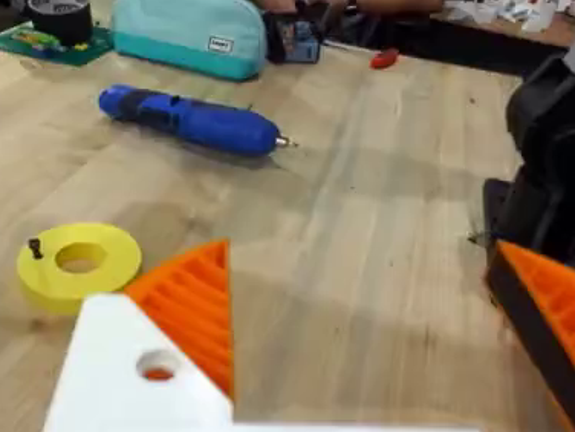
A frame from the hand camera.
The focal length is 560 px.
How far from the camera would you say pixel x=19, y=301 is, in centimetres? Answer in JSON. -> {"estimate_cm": 37.4}
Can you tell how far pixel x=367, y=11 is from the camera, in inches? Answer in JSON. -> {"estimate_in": 60.1}
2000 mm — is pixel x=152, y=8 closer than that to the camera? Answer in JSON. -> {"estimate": true}
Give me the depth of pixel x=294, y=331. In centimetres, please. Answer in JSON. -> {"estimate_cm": 39.4}
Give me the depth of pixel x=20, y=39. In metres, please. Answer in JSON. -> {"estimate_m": 0.765}
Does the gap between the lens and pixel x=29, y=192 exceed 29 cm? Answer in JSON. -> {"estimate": true}
